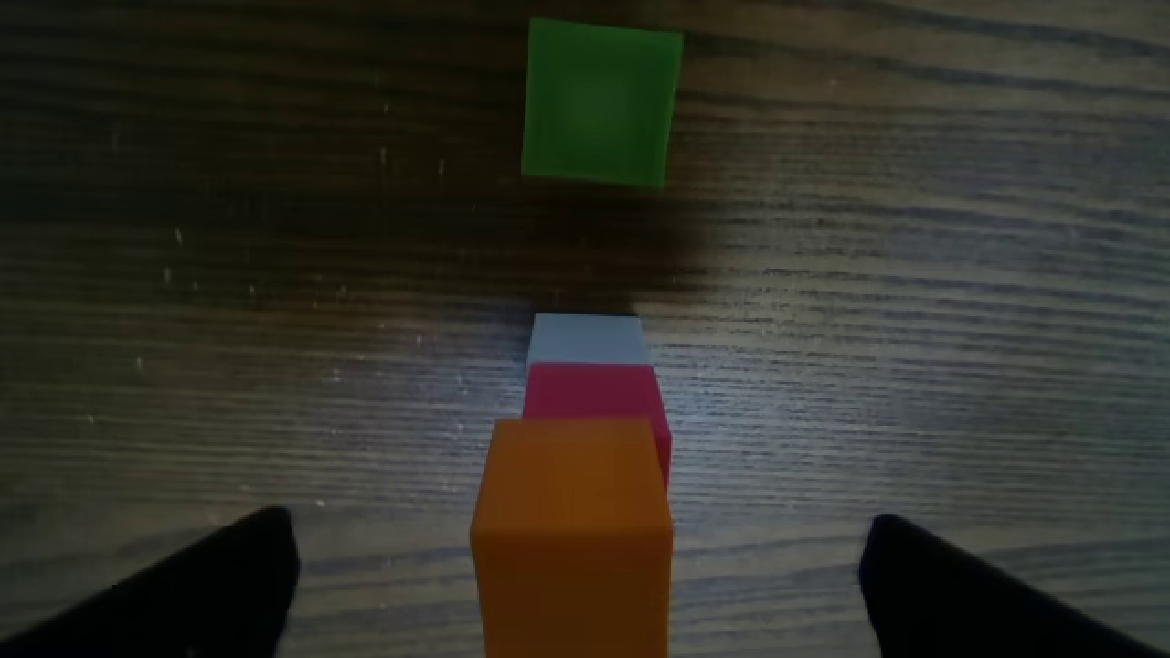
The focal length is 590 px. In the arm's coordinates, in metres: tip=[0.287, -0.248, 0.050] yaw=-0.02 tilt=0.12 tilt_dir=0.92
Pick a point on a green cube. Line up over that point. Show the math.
Green cube: pixel (600, 101)
Going straight down, the gripper lands at: (573, 549)
Offset right in the image ≈ 0.005 m
Offset up in the image ≈ 0.068 m
Image right, in the arm's axes = (cos(yaw), sin(yaw)) = (cos(-0.02), sin(-0.02)) = (1.000, -0.020)
Image up, in the arm's axes = (-sin(yaw), cos(yaw)) = (0.020, 1.000)
Move = offset right · image right + offset up · image up = 0.005 · (1.000, -0.020) + 0.068 · (0.020, 1.000) = (0.006, 0.068) m
Goal = tip + move = (0.287, -0.248) + (0.006, 0.068) = (0.293, -0.180) m
Length of the move = √(0.006² + 0.068²) = 0.068 m
Lined up before moving (within 0.02 m)? 0.068 ≥ 0.02, so no
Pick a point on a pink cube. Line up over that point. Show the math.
Pink cube: pixel (596, 392)
Going straight down, the gripper lands at: (573, 549)
Offset right in the image ≈ 0.005 m
Offset up in the image ≈ 0.016 m
Image right, in the arm's axes = (cos(yaw), sin(yaw)) = (cos(-0.02), sin(-0.02)) = (1.000, -0.020)
Image up, in the arm's axes = (-sin(yaw), cos(yaw)) = (0.020, 1.000)
Move = offset right · image right + offset up · image up = 0.005 · (1.000, -0.020) + 0.016 · (0.020, 1.000) = (0.005, 0.016) m
Goal = tip + move = (0.287, -0.248) + (0.005, 0.016) = (0.292, -0.232) m
Length of the move = √(0.005² + 0.016²) = 0.017 m
Lined up before moving (within 0.02 m)? 0.017 < 0.02, so yes
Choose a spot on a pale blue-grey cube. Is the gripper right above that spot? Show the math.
Pale blue-grey cube: pixel (589, 339)
Going straight down, the gripper lands at: (573, 549)
Offset right in the image ≈ 0.004 m
Offset up in the image ≈ 0.018 m
Image right, in the arm's axes = (cos(yaw), sin(yaw)) = (cos(-0.02), sin(-0.02)) = (1.000, -0.020)
Image up, in the arm's axes = (-sin(yaw), cos(yaw)) = (0.020, 1.000)
Move = offset right · image right + offset up · image up = 0.004 · (1.000, -0.020) + 0.018 · (0.020, 1.000) = (0.004, 0.018) m
Goal = tip + move = (0.287, -0.248) + (0.004, 0.018) = (0.291, -0.230) m
Length of the move = √(0.004² + 0.018²) = 0.018 m
Lined up (within 0.02 m)? 0.018 < 0.02, so yes
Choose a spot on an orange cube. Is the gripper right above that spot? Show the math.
Orange cube: pixel (571, 479)
Going straight down, the gripper lands at: (573, 549)
Offset right in the image ≈ 0.000 m
Offset up in the image ≈ 0.018 m
Image right, in the arm's axes = (cos(yaw), sin(yaw)) = (cos(-0.02), sin(-0.02)) = (1.000, -0.020)
Image up, in the arm's axes = (-sin(yaw), cos(yaw)) = (0.020, 1.000)
Move = offset right · image right + offset up · image up = 0.000 · (1.000, -0.020) + 0.018 · (0.020, 1.000) = (0.000, 0.018) m
Goal = tip + move = (0.287, -0.248) + (0.000, 0.018) = (0.287, -0.230) m
Length of the move = √(0.000² + 0.018²) = 0.018 m
Lined up (within 0.02 m)? 0.018 < 0.02, so yes
